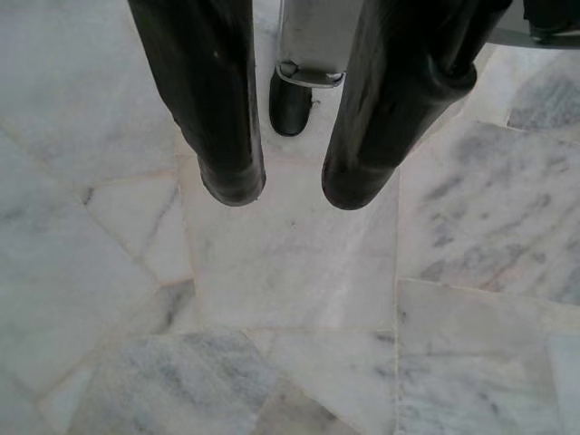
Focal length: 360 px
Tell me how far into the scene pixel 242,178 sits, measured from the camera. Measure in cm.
8.3 cm

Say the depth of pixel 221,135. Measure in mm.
66 mm

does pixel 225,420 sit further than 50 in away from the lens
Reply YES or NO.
NO

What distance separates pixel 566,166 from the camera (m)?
0.695 m

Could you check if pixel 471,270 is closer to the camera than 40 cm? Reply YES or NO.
NO

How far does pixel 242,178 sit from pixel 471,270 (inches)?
29.0 in

